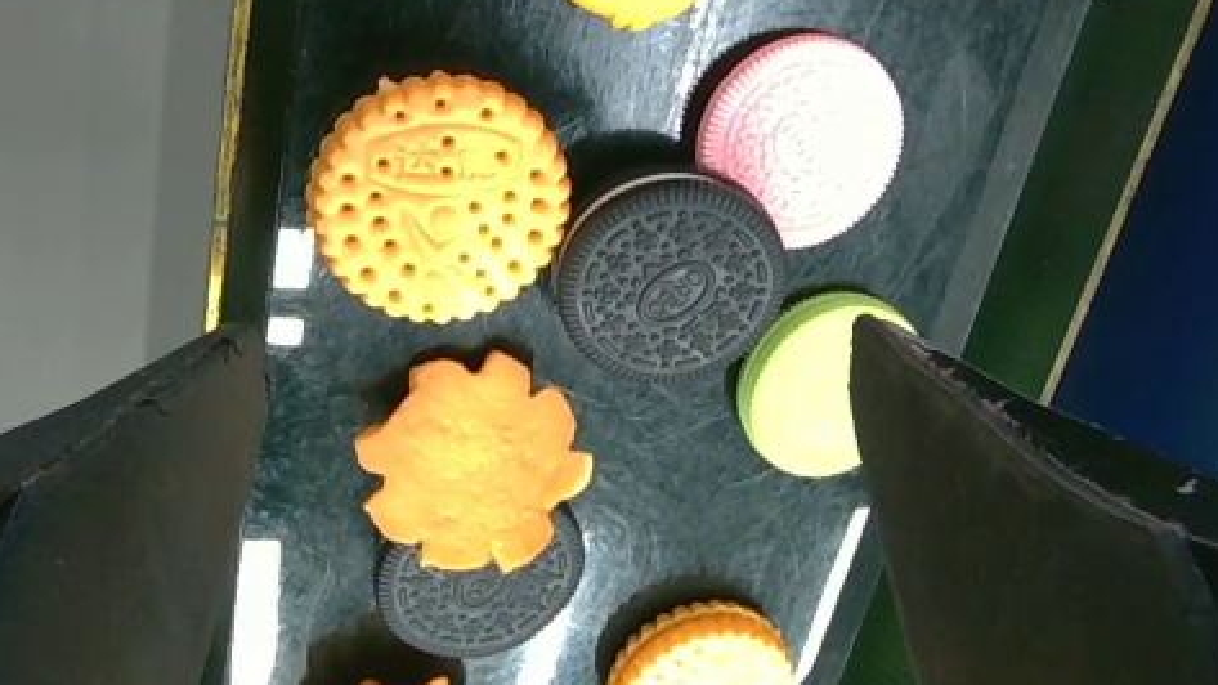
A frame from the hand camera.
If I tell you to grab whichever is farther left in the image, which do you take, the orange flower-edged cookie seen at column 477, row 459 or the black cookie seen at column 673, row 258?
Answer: the orange flower-edged cookie
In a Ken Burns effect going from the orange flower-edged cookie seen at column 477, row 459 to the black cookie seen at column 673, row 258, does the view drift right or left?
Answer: right
